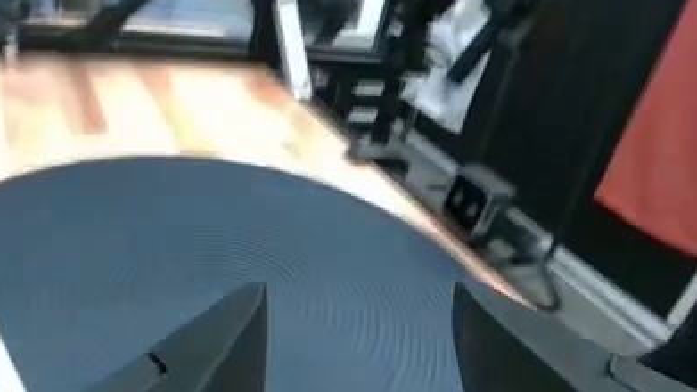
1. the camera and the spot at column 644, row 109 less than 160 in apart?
Yes
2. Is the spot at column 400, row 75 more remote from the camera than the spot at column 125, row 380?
Yes
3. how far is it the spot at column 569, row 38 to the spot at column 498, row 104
Best guess: 16.3 in.
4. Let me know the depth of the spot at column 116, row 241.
It's 14.4 in away.
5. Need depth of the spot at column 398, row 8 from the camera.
Around 34.1 in.
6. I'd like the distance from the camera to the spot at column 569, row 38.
Roughly 85.2 in.
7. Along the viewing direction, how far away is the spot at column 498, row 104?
Looks like 98.0 in.
